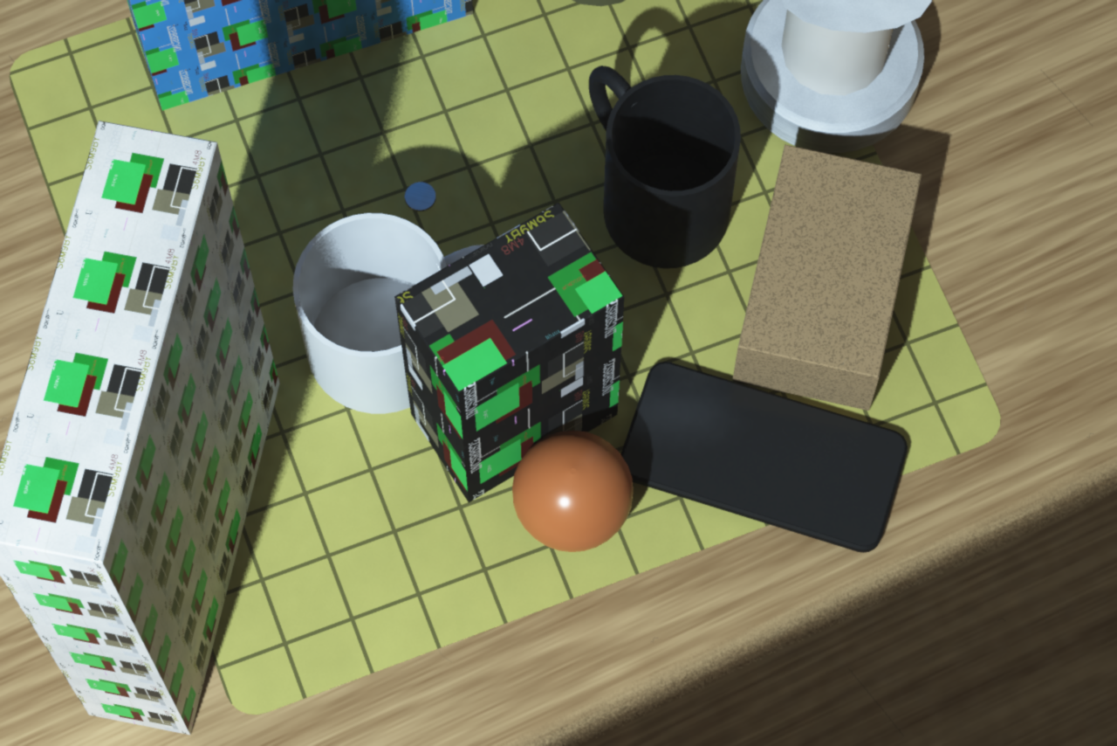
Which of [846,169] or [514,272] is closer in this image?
[514,272]

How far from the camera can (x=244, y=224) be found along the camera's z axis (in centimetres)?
161.5

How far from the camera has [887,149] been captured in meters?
1.634

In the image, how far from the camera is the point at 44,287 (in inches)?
63.05

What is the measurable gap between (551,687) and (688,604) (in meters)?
0.090

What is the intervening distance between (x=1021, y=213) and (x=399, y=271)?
1.201 feet

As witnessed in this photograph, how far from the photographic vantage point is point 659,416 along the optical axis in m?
1.564

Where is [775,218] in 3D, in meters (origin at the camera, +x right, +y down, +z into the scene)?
(0.122, -0.087, 1.559)

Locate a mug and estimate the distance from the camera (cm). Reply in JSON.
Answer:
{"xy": [666, 155], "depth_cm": 162.8}

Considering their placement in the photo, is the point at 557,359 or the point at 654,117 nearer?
the point at 557,359

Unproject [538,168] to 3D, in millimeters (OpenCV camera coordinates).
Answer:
(-12, -121, 1629)

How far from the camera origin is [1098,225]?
1616 millimetres

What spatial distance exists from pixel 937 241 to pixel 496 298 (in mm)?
326

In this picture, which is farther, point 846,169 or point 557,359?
point 846,169

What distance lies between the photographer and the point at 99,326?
125.3 cm

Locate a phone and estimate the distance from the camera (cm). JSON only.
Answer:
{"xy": [764, 456], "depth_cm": 155.5}

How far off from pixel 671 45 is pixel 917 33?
5.80 inches

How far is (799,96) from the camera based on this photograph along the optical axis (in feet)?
5.272

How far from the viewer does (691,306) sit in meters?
1.597
